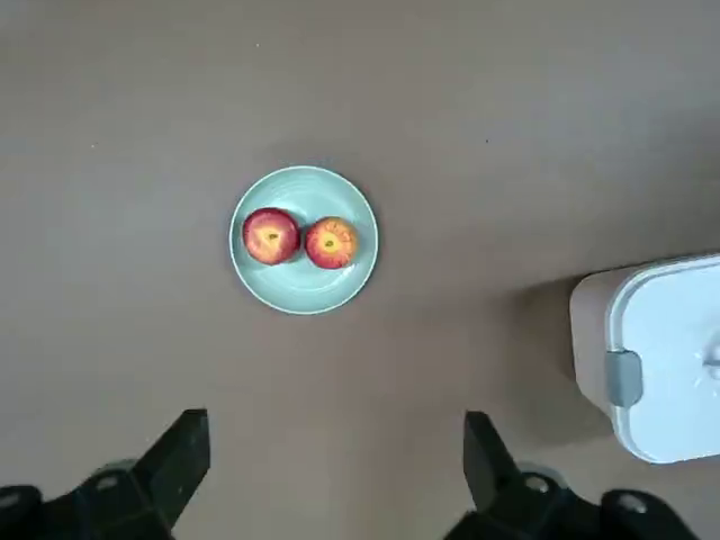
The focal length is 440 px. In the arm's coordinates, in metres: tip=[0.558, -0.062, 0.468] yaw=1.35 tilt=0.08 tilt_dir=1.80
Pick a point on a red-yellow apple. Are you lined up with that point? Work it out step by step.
Red-yellow apple: pixel (271, 231)
Spot straight below the gripper: (338, 282)
Offset right in the image ≈ -0.081 m
Offset up in the image ≈ 0.071 m
Image right, in the arm's axes = (cos(yaw), sin(yaw)) = (cos(1.35), sin(1.35)) = (0.219, 0.976)
Image up, in the arm's axes = (-sin(yaw), cos(yaw)) = (-0.976, 0.219)
Move = offset right · image right + offset up · image up = -0.081 · (0.219, 0.976) + 0.071 · (-0.976, 0.219) = (-0.087, -0.064) m
Target = tip + move = (0.558, -0.062) + (-0.087, -0.064) = (0.471, -0.126) m
Length of the move = √((-0.087)² + (-0.064)²) = 0.108 m
Lined up (within 0.02 m)? 0.108 ≥ 0.02, so no
